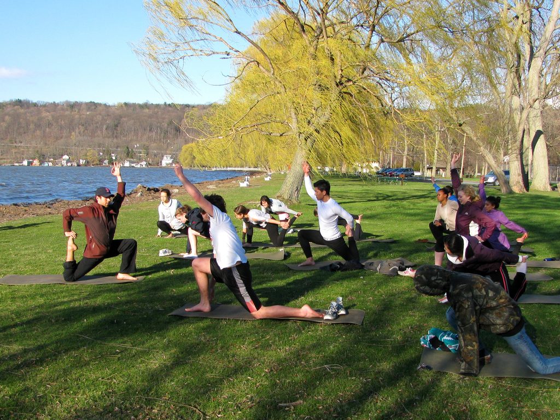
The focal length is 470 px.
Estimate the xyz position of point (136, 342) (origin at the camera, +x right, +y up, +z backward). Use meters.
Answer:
(-1.61, -1.48, -5.24)

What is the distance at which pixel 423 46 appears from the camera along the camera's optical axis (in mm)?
18594

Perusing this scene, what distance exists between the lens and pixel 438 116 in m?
18.4

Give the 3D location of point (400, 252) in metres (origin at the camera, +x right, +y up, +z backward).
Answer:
(2.74, -0.97, -10.65)

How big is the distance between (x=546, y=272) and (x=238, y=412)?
7.21 metres

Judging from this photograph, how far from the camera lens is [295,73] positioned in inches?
746

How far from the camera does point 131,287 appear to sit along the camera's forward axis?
301 inches

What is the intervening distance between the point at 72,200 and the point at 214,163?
16.6 meters

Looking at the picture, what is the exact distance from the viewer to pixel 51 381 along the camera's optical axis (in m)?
4.29

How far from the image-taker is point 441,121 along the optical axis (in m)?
18.7

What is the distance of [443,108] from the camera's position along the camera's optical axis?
1748 cm

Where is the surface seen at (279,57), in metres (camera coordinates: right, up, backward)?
(-0.04, 6.93, -21.14)

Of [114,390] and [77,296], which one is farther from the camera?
[77,296]

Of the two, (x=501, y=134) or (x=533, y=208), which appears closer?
(x=533, y=208)

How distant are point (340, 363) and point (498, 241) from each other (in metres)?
4.84

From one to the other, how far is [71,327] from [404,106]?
15.7 m

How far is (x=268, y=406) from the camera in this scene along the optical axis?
12.8ft

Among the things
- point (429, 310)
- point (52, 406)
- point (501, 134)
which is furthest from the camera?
point (501, 134)

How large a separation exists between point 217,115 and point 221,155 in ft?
6.09

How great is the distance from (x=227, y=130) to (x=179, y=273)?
1113cm

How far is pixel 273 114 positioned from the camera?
19.6 metres

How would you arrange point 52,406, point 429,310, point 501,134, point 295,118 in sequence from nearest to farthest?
1. point 52,406
2. point 429,310
3. point 295,118
4. point 501,134
